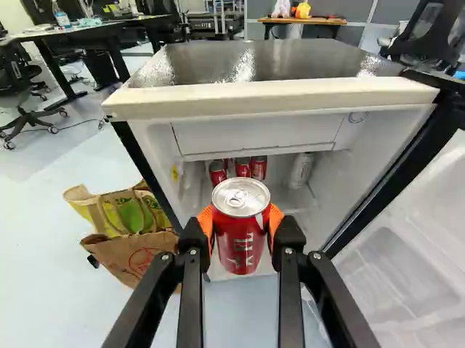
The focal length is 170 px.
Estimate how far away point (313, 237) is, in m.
0.605
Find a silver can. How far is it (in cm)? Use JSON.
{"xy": [302, 166], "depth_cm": 54.5}
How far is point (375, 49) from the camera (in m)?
2.430
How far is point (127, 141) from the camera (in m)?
0.231
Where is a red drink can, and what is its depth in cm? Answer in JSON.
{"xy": [243, 162], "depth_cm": 57.0}
